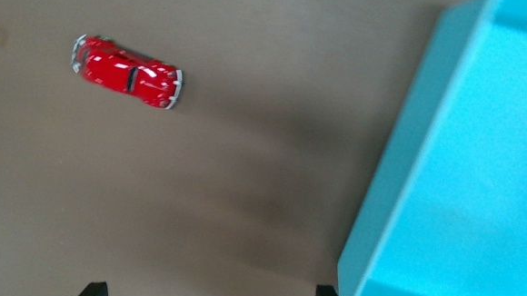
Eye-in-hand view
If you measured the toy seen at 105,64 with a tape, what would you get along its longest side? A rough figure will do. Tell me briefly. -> Roughly 5 inches.
